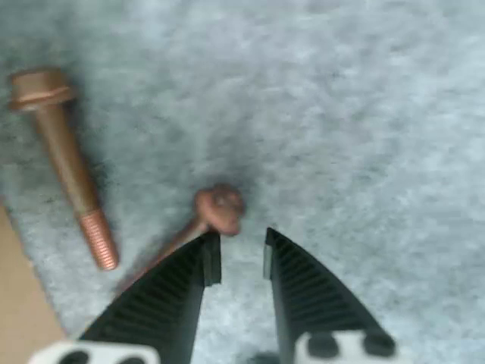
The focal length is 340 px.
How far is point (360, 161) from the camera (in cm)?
12.3
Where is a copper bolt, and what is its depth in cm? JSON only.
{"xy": [39, 92], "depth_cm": 9.6}
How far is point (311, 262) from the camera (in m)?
0.106
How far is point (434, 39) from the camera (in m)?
0.106
